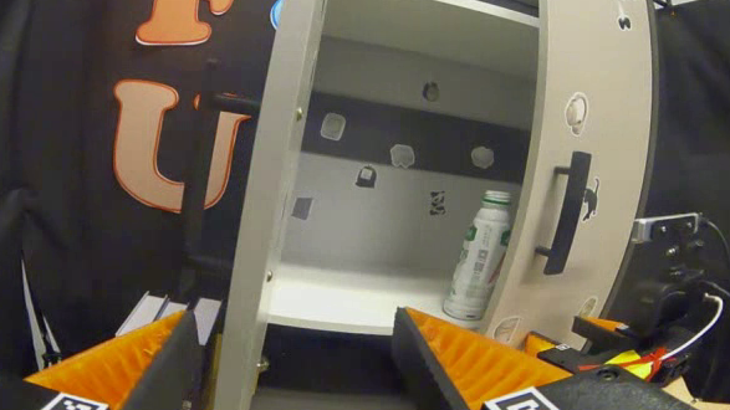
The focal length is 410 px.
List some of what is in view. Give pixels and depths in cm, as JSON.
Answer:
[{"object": "cabinet", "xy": [430, 27], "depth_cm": 52.9}, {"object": "bottle", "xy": [480, 256], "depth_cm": 50.3}]

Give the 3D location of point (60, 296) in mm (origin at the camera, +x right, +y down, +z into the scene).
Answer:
(-760, 323, 794)

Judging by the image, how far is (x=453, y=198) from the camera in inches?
29.26

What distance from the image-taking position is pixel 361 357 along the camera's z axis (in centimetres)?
72.0

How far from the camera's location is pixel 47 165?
0.71 metres

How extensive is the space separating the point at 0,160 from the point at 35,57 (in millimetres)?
297

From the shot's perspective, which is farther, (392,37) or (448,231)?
(448,231)

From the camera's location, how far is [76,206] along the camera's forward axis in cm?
77.3

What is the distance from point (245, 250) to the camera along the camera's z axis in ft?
0.56

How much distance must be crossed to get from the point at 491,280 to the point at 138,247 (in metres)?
0.75

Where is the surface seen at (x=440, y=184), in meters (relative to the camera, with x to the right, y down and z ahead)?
(0.142, -0.039, 0.734)

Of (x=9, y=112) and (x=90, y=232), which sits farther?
(x=90, y=232)

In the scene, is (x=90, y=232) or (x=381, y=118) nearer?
(x=381, y=118)

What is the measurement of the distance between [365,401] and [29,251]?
84.6cm

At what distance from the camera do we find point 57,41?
651 mm

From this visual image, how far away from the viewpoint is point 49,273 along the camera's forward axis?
2.499 ft

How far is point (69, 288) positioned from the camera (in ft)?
2.63

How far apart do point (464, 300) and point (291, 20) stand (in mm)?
466
